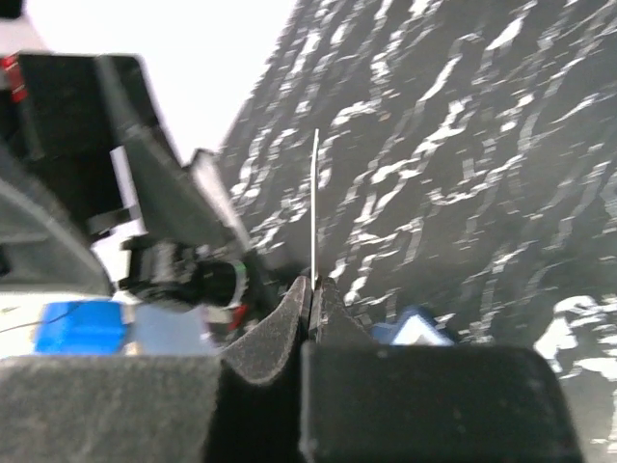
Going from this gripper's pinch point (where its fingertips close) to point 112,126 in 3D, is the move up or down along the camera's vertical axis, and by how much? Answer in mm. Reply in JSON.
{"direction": "up", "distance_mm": 77}

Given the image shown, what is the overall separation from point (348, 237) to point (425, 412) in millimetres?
406

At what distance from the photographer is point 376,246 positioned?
15.85 inches

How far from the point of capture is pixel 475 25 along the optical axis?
0.370 metres

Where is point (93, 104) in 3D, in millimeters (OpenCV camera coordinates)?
(-115, -68, 231)

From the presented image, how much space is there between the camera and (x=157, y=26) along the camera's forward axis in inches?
23.71

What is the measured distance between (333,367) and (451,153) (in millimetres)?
358

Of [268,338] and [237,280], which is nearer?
[268,338]

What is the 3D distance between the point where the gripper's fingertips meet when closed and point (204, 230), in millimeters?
91

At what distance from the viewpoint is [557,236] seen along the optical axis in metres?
0.277

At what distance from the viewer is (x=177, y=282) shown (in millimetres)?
475

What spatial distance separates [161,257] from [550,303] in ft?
1.267

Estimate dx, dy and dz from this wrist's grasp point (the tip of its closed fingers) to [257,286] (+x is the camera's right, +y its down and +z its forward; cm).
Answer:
(-6.7, 5.3, 39.6)

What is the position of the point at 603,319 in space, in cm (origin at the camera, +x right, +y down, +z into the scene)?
(18.3, 5.5, 24.5)

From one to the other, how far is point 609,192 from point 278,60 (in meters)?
0.509

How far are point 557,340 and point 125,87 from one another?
0.302 meters

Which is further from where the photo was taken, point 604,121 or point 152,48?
point 152,48

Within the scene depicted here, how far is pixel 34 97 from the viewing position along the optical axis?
21.1cm

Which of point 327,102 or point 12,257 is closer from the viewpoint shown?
point 12,257

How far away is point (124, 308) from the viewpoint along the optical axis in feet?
2.870

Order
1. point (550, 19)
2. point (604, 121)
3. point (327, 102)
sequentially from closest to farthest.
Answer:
1. point (604, 121)
2. point (550, 19)
3. point (327, 102)

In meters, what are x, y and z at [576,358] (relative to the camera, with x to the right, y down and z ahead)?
(0.170, 0.081, 0.252)

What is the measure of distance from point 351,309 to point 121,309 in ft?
2.065

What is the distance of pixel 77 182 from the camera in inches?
9.11

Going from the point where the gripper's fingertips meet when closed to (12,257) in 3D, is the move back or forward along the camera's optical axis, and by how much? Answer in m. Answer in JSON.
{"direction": "forward", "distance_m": 0.048}

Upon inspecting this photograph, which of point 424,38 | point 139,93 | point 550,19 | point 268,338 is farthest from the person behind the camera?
point 424,38

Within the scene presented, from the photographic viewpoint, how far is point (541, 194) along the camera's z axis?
0.292 meters
